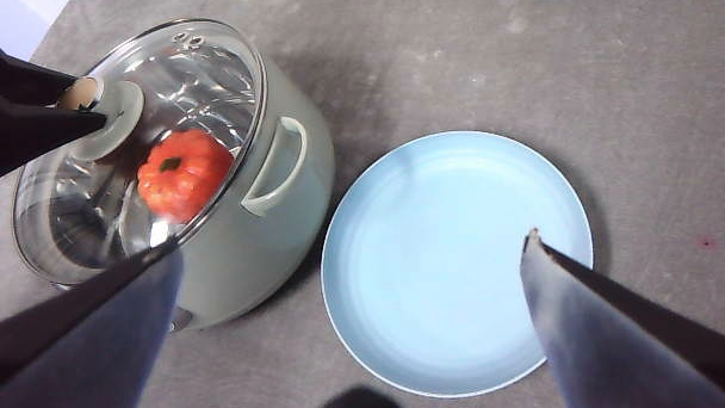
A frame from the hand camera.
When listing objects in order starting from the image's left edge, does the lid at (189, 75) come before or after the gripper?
before

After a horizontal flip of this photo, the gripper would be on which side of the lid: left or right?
left

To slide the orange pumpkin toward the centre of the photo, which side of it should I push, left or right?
left

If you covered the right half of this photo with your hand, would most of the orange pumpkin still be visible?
yes

